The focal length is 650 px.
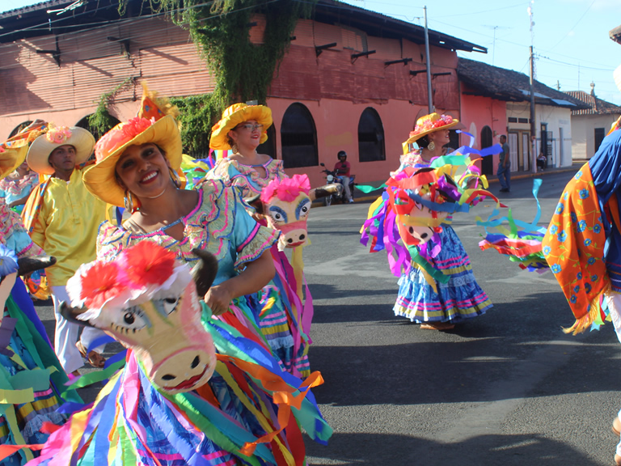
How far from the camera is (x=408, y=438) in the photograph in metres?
3.89

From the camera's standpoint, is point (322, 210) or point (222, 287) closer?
point (222, 287)

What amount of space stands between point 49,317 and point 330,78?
18.2 metres

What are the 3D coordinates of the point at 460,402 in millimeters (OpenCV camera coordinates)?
(1020, 1152, 4395)

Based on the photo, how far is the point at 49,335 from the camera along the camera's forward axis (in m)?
6.63

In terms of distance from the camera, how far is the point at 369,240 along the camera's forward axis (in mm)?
7005

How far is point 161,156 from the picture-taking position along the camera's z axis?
2673 mm

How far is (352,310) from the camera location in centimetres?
713

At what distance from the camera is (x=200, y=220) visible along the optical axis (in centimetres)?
273

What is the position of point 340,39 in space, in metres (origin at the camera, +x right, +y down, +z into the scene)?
(1.11, -7.22, 24.32)

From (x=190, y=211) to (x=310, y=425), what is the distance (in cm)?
100

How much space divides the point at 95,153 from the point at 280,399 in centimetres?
126

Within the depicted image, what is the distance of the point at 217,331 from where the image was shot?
2413mm

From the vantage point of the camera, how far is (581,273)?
324cm

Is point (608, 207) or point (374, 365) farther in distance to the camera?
point (374, 365)

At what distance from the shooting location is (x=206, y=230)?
8.98 feet

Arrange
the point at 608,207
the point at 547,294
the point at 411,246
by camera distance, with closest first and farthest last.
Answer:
the point at 608,207, the point at 411,246, the point at 547,294

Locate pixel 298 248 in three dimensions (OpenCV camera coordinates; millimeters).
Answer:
(-84, 116, 4798)

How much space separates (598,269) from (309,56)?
20815 millimetres

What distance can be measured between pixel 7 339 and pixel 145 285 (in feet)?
6.14

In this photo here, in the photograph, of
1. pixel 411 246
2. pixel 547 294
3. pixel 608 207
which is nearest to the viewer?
pixel 608 207

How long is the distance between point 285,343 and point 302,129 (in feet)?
62.7

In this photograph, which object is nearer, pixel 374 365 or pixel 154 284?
pixel 154 284
